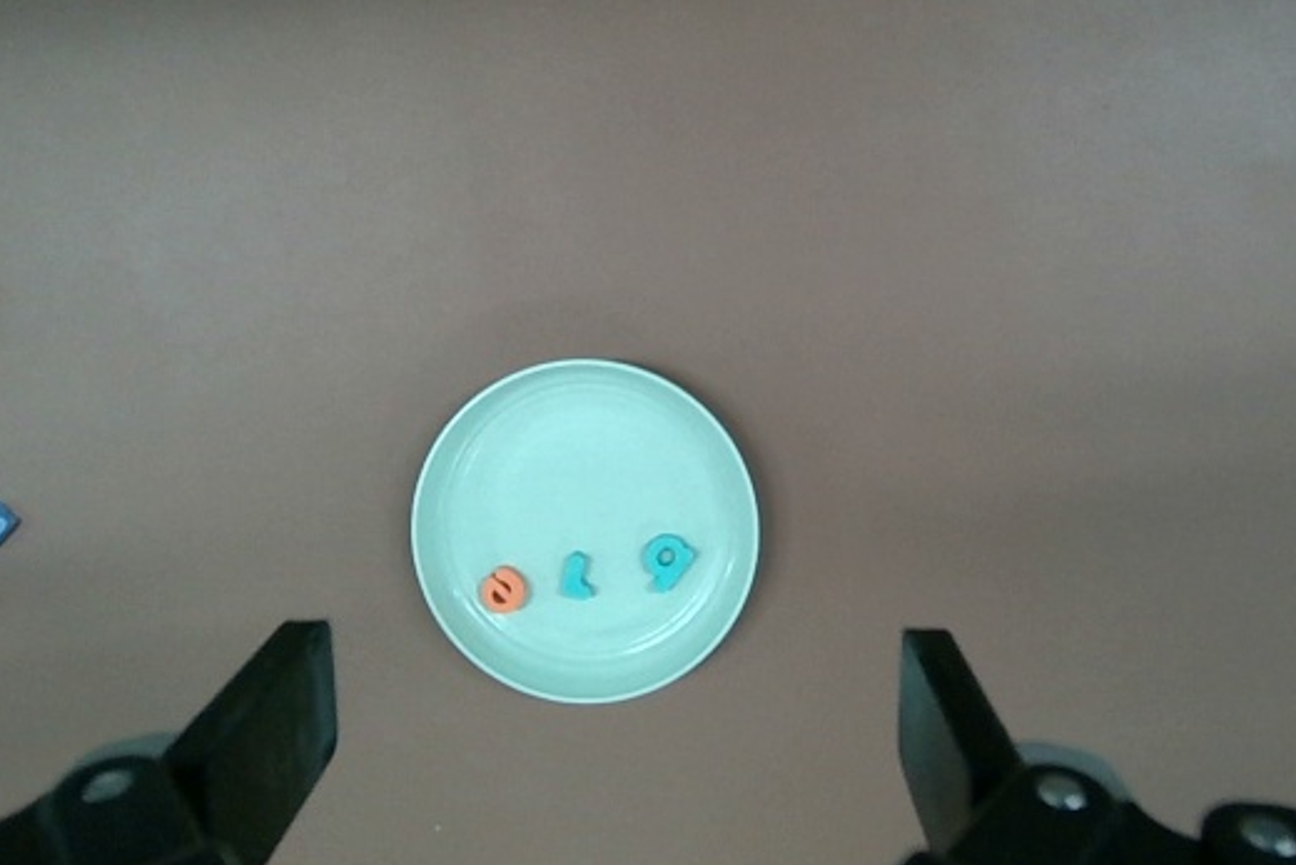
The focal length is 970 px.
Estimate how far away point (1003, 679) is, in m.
0.570
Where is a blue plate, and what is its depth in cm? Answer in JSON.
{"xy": [586, 524], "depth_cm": 57.0}
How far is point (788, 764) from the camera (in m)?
0.575
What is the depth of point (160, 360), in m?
0.578
